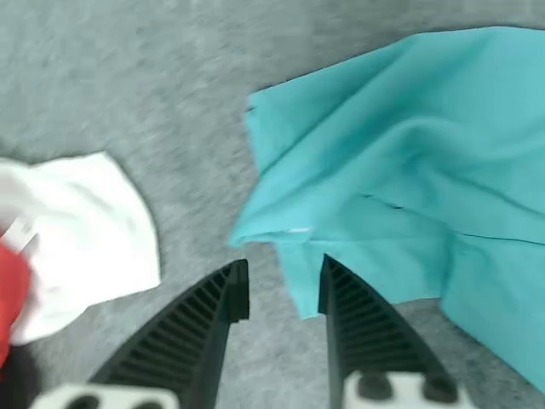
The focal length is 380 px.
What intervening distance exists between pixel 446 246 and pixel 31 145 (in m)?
0.276

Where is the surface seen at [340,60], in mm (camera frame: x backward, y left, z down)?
(-234, -42, -88)

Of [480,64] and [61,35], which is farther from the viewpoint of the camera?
[61,35]

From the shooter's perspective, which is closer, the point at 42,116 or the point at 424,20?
the point at 424,20

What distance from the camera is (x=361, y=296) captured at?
109mm

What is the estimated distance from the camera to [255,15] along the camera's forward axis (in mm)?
237

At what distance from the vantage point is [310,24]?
23.4 centimetres

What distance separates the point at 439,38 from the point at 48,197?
0.843 feet

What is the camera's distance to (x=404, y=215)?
0.235 m

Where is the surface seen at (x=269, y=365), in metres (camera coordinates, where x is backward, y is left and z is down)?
(-0.252, 0.002, 0.104)

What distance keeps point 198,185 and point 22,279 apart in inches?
4.64

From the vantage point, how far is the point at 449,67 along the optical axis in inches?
8.94

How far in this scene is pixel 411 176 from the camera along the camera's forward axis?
233 millimetres

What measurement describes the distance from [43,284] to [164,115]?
0.131 metres

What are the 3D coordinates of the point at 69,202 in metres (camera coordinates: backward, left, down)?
(-0.243, 0.127, -0.002)

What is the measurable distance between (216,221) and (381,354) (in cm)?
17.5

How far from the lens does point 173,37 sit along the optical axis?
243 mm

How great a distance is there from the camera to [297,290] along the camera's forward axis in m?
0.247

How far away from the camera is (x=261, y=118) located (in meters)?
0.241
